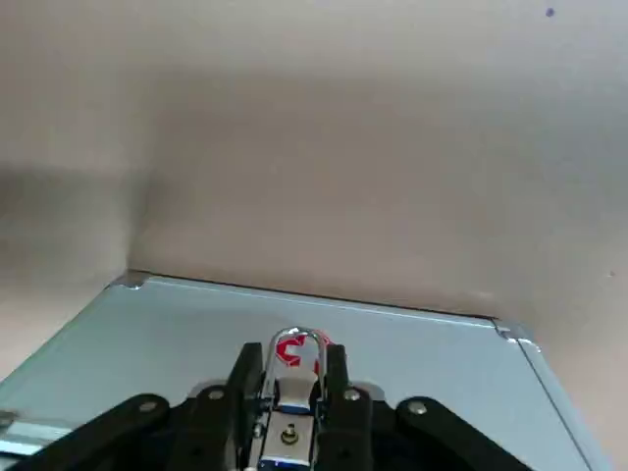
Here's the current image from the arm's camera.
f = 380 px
How far is the side latch at column 292, row 425 from the end of the gripper fingers, in metres? -> Something like 0.027 metres.
